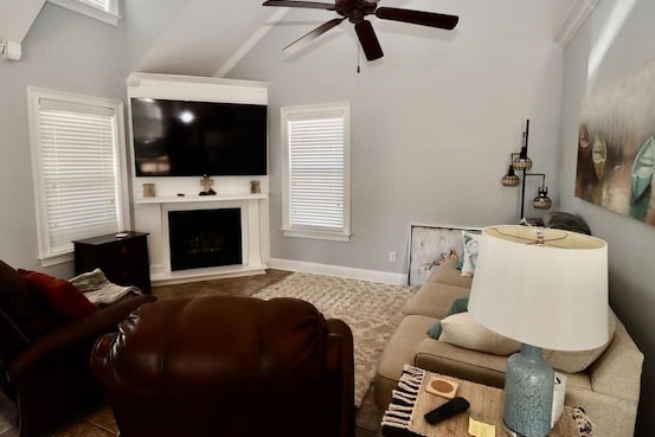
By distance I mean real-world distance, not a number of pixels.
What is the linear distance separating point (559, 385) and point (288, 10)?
4.61 meters

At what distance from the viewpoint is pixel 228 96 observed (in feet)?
14.7

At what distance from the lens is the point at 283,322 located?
1.10 metres

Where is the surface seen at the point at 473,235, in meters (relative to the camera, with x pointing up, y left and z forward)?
(-0.15, -1.31, 3.38)

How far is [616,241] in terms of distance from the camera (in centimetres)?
217

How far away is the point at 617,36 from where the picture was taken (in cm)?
221

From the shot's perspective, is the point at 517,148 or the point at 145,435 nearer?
the point at 145,435

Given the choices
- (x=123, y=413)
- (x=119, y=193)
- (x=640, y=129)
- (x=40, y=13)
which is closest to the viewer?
(x=123, y=413)

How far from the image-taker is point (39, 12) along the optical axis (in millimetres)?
3141

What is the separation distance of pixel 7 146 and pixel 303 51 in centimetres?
319

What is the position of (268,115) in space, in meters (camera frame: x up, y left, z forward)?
(1.35, 0.78, 4.74)

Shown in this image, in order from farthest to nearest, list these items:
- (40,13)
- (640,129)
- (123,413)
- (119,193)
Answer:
(119,193)
(40,13)
(640,129)
(123,413)

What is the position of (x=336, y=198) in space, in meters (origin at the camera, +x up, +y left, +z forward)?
(0.26, -0.11, 4.59)

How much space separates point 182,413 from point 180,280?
12.0ft

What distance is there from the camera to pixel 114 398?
1184 millimetres

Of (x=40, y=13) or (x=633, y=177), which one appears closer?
(x=633, y=177)

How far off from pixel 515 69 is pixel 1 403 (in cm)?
473

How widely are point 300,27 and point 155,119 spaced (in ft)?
6.74

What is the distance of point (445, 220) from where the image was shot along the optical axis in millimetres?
4161

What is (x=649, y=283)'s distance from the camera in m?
1.76

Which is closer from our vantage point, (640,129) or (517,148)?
(640,129)

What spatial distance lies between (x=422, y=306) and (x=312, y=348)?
167cm

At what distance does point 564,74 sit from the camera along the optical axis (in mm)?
3488
